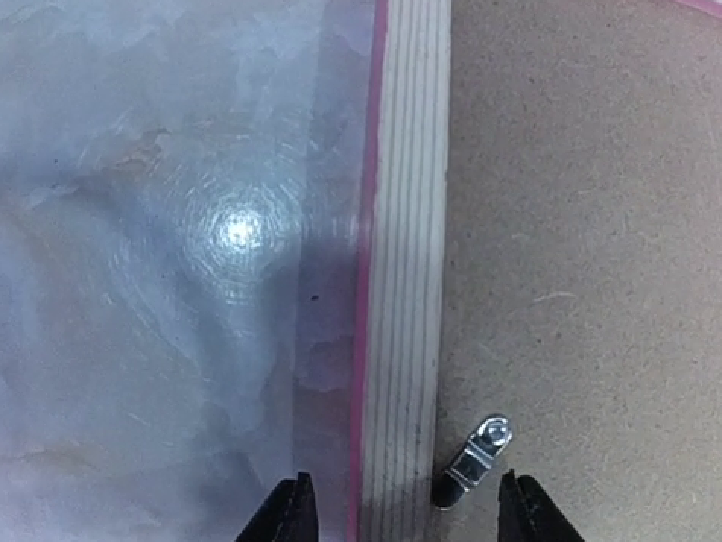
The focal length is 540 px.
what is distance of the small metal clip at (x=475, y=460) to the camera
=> approximately 4.4 in
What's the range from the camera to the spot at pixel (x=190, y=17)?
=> approximately 4.5 in
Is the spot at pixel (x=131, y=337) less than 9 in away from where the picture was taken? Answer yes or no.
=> yes
